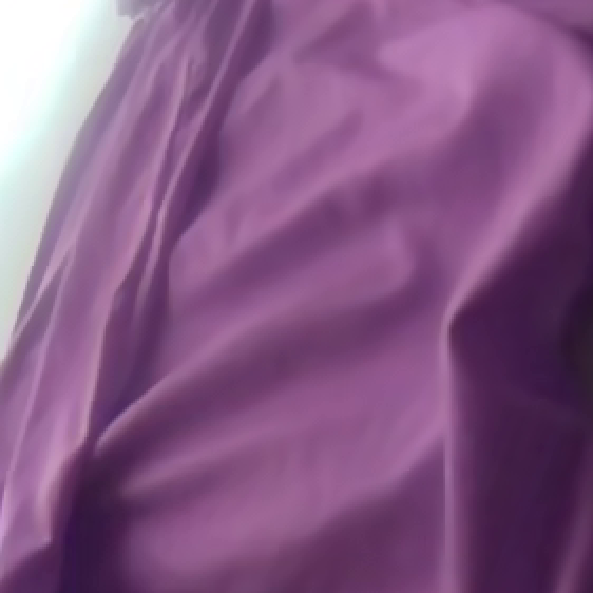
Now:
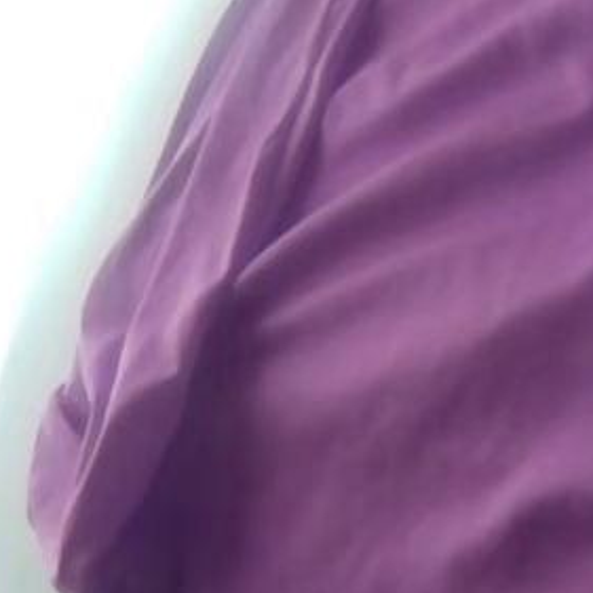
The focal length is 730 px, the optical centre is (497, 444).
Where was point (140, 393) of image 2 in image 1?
[19, 562]
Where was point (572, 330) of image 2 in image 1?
[394, 524]
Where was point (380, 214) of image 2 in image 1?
[217, 394]
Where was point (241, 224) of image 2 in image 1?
[97, 383]
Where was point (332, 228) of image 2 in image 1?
[175, 405]
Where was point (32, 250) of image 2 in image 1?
out of view
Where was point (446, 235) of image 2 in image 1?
[278, 418]
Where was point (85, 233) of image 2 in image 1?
out of view
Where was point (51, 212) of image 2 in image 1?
out of view
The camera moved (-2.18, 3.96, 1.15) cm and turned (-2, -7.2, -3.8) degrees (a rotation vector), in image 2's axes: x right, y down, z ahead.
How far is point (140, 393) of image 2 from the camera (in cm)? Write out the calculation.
In image 1: (19, 562)
Lens distortion: too large to triangulate
Depth ≈ 22.1 cm
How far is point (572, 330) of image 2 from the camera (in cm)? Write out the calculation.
In image 1: (394, 524)
Lens distortion: small
Without the rotation = (394, 524) rotated by (2, 7.2, 3.8) degrees = (482, 494)
Shift in y = 494 − 330 = 164 px
Pixels from centre = 494 − 444 = 50 px
Depth = (focal length × move down − pixels from centre × move ahead) / shift = (730 × 3.96 − 50 × 1.15) / 164 = (2890.8 − 57.5) / 164 = 2833.3 / 164 = 17.3 cm
